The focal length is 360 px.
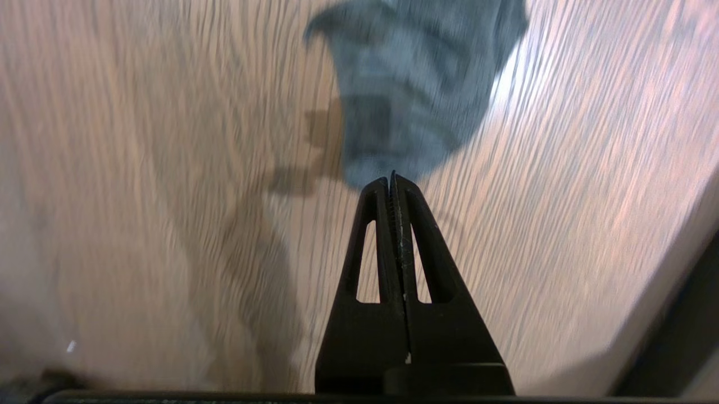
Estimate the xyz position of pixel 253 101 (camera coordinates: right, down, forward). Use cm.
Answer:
(-8.6, -7.9, 29.3)

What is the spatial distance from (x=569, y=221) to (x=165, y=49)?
0.370m

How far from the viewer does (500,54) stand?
27.2 cm

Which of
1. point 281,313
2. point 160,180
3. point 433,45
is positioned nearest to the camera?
point 433,45

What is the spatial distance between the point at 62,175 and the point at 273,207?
7.59 inches

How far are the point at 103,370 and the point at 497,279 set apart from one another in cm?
47.1

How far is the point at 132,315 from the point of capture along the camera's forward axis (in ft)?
1.292

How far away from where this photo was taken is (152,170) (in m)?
0.320

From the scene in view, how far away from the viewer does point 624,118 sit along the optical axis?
291mm

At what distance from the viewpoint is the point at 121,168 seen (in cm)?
32.0

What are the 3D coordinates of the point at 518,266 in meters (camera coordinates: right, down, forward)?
(0.153, 0.065, 0.348)

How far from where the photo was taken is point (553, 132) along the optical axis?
0.297m

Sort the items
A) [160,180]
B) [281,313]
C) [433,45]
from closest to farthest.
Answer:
[433,45] → [160,180] → [281,313]

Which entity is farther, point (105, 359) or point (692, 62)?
point (105, 359)

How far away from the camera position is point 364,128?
0.296m

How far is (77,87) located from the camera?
11.49 inches

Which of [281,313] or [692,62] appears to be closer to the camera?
[692,62]

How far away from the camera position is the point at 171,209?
336 millimetres

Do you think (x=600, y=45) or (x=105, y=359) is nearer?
(x=600, y=45)

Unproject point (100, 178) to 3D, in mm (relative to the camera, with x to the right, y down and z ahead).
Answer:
(-235, -18, 325)

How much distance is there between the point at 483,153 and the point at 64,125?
356mm

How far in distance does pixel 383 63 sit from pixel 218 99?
135 millimetres

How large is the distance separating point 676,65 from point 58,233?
55.9cm
